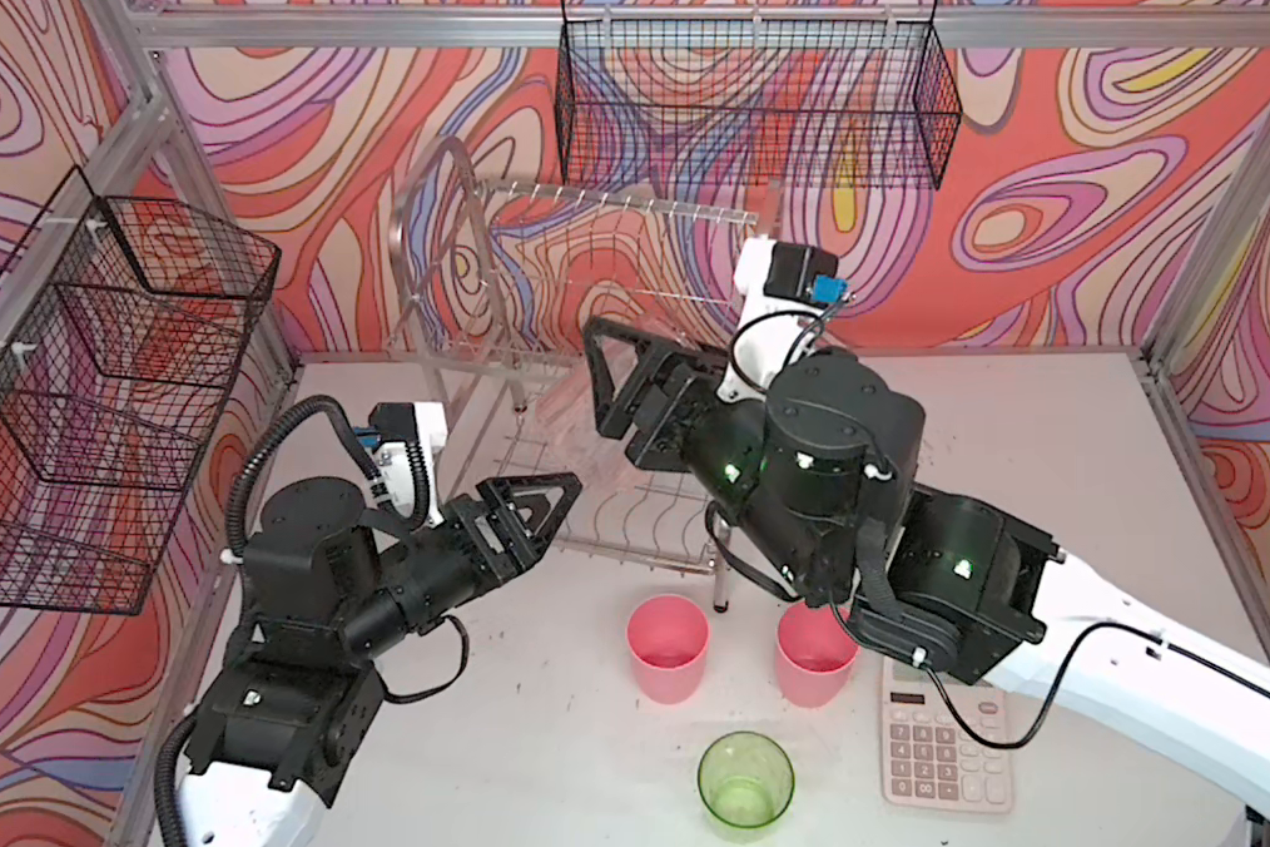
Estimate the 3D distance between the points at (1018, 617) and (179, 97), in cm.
99.7
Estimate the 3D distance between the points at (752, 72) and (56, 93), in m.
0.667
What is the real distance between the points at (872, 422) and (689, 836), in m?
0.576
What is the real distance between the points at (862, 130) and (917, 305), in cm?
27.0
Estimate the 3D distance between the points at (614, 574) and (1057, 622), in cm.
59.5
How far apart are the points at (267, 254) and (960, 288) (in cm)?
83.5
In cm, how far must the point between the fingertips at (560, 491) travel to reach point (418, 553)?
12.7
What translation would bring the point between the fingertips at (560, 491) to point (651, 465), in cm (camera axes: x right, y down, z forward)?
7.5, -2.4, -17.8
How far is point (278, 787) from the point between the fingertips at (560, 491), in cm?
28.3
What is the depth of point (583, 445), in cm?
107.3
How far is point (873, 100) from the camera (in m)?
1.041
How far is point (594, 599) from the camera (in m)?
0.974
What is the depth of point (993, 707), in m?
0.901
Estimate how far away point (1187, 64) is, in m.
0.992
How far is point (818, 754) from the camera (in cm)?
89.7
